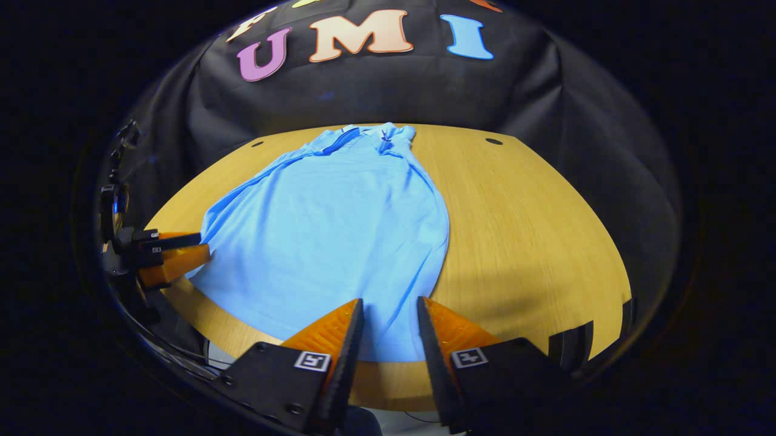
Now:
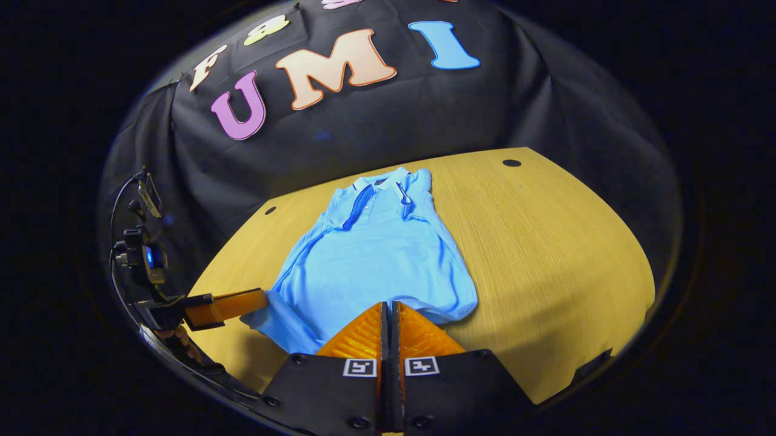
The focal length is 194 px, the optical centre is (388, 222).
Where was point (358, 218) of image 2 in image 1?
[339, 148]
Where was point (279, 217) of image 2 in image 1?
[263, 150]
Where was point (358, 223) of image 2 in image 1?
[338, 151]
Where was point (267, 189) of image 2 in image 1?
[259, 128]
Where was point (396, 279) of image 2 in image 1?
[360, 189]
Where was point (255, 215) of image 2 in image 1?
[240, 148]
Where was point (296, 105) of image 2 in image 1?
[313, 58]
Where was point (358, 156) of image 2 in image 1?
[354, 109]
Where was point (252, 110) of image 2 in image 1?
[273, 58]
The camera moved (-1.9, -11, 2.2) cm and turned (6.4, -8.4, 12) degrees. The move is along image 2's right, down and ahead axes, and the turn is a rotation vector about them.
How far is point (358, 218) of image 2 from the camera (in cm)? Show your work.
Match in image 1: (339, 148)
Lens distortion: too large to triangulate
Depth by eye ≈ 41.9 cm
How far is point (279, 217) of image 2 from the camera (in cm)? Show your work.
Match in image 1: (263, 150)
Lens distortion: too large to triangulate
Depth by eye ≈ 56.5 cm
